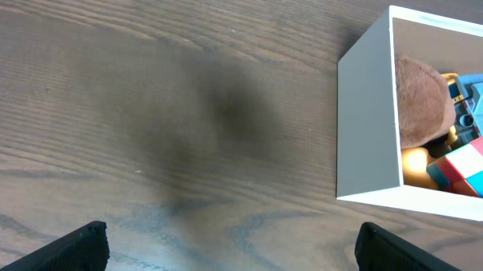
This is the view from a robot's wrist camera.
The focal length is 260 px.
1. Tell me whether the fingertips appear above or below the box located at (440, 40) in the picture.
Below
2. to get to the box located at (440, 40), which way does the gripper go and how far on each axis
Right by 23.5 cm, up by 5.1 cm, forward by 23.8 cm
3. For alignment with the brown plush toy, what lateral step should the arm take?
Right by 19.6 cm
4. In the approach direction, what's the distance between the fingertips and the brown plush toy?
17.2 cm
